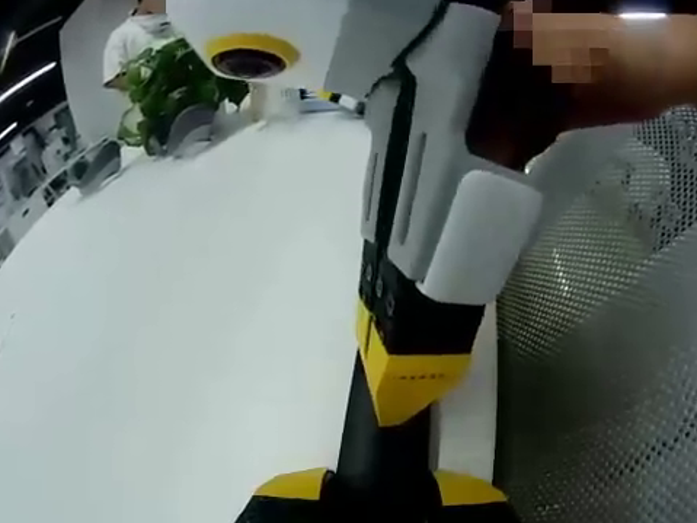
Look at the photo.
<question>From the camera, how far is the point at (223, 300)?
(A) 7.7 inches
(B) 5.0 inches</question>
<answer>A</answer>
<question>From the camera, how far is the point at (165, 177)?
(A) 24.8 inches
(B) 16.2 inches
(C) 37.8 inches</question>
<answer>B</answer>
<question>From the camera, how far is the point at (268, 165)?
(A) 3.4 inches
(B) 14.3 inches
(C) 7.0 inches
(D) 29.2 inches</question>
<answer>B</answer>
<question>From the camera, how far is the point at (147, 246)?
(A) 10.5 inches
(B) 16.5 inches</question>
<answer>A</answer>
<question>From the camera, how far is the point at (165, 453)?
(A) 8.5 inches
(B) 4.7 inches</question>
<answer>B</answer>
